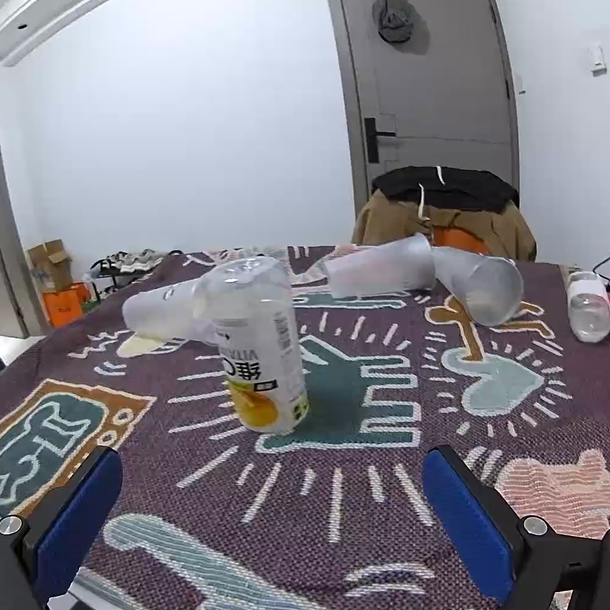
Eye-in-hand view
Q1. Using the wrist camera's axes, express the position of the patterned cloth located at x=305, y=542 relative to the frosted cup located at x=486, y=285 as left/right, up/down and forward/back distances. (Unit: centimetres)
A1. 23.6 cm left, 19.3 cm down, 17.2 cm back

Q2. Measured against the frosted cup, does the white bottle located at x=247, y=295 sit left or right in the frame?
A2. Left

Q3. Which is it in the photo: is the white bottle up or down from the patterned cloth located at x=305, y=542?
A3. Up

Q4. Okay, so there's the white bottle. Is the frosted cup farther from the camera than that, or closer?
A4. Farther

Q5. Is the white bottle too wide to fit in a gripper that opens to 4 cm?
A5. Yes

